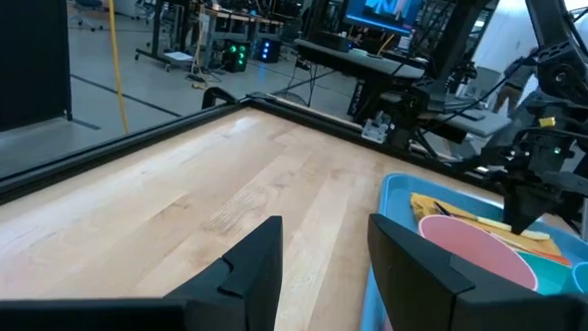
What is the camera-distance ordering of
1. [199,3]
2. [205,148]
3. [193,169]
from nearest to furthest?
[193,169]
[205,148]
[199,3]

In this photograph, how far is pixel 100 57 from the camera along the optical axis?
12.254ft

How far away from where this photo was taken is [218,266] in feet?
0.230

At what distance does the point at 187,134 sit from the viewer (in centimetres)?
55.3

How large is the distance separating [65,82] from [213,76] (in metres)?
1.707

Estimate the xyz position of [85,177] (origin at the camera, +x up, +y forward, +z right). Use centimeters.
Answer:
(-1.4, 37.1, -24.3)

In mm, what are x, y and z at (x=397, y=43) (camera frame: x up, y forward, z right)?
(526, 1392, 444)

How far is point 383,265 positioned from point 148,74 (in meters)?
4.017

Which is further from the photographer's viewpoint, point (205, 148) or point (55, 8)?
point (55, 8)

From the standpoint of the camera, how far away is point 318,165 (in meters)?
0.579

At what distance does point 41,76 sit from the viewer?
2.094 metres

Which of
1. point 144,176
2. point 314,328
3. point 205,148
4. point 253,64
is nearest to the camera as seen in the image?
point 314,328

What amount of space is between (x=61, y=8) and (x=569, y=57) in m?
2.704

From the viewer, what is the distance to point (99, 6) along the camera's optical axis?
4.586 metres

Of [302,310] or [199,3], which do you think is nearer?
[302,310]

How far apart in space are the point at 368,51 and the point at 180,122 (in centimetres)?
104.1

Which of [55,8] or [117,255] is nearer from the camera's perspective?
[117,255]

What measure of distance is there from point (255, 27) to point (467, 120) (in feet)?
12.028

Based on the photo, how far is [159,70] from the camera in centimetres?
382.9

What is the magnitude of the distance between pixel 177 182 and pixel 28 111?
230.6cm

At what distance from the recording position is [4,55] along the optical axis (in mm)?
1842

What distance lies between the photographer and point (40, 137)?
1.967m

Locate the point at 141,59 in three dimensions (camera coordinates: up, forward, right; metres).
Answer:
(1.335, 4.040, -1.926)
